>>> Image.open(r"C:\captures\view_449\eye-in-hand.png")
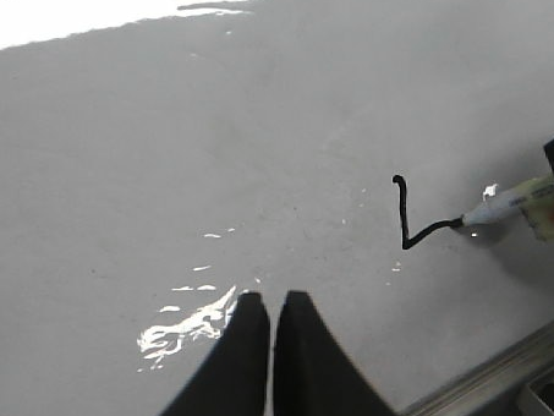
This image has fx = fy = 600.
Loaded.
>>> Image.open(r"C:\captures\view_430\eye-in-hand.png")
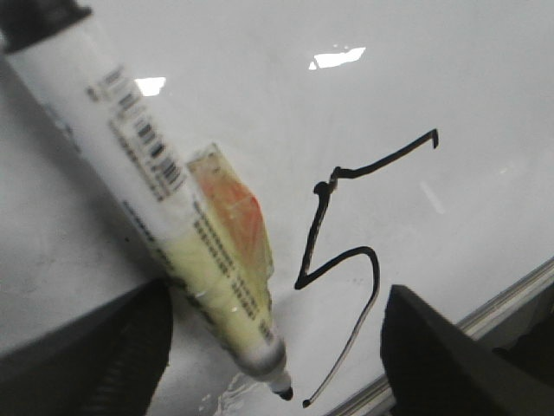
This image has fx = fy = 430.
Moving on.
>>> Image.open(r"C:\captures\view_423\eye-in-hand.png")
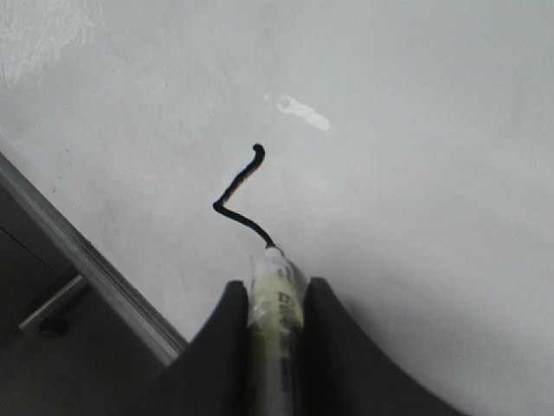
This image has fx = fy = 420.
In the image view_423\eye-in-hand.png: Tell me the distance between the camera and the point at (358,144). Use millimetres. 161 millimeters
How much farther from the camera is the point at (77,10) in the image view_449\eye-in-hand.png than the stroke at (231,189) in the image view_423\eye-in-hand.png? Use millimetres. 59 millimeters
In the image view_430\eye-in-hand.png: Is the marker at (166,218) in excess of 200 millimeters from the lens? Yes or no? No
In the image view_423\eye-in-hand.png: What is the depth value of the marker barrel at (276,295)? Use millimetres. 99 millimeters
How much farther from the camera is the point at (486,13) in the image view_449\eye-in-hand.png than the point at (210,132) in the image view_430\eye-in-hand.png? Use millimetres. 256 millimeters
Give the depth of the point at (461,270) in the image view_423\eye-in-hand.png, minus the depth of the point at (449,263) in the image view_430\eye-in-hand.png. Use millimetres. -59 millimeters
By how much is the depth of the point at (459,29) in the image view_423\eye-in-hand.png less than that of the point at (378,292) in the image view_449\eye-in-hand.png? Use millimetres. 166 millimeters
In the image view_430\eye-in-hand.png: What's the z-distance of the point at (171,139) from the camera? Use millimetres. 101 millimeters
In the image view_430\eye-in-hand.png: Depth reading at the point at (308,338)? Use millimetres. 156 millimeters
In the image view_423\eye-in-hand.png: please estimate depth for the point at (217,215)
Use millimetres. 206 millimeters
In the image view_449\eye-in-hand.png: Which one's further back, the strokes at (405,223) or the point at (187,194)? The strokes at (405,223)
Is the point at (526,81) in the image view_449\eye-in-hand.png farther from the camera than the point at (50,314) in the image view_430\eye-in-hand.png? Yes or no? Yes
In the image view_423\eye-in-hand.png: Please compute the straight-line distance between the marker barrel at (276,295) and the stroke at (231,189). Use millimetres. 105 millimeters
